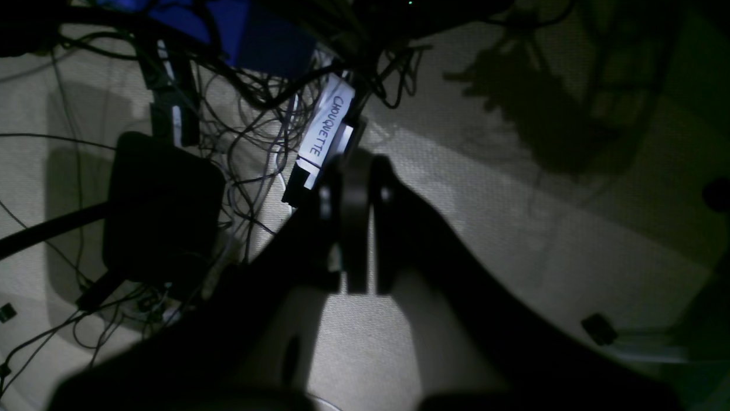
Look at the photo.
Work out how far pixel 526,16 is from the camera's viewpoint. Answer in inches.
Approximately 23 in.
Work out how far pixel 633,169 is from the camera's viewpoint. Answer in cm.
Estimated at 65 cm.
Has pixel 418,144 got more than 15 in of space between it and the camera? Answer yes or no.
Yes.
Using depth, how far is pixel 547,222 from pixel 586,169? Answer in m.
0.13 m
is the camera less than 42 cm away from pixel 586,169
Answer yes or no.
No.
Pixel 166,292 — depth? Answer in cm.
Its depth is about 90 cm.
